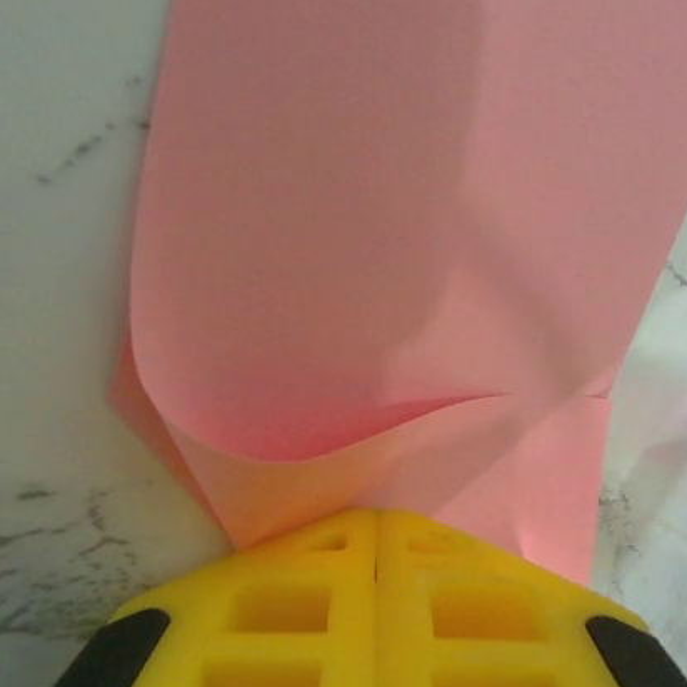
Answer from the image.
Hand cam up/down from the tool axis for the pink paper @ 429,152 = up
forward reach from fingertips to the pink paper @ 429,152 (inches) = 0.2
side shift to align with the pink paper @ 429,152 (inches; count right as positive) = +0.2
